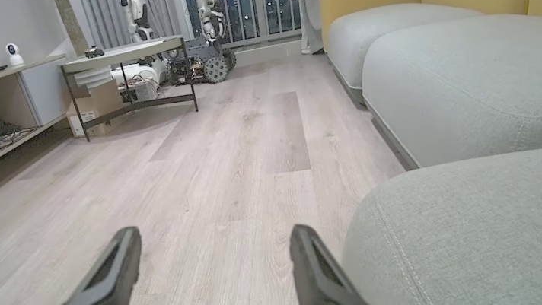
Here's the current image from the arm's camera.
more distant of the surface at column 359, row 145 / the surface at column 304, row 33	surface at column 304, row 33
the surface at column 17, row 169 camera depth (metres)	1.95
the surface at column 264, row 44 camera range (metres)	3.82
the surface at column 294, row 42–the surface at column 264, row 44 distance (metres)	0.30
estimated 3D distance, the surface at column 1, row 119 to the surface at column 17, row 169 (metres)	0.32
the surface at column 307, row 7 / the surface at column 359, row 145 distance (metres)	2.30
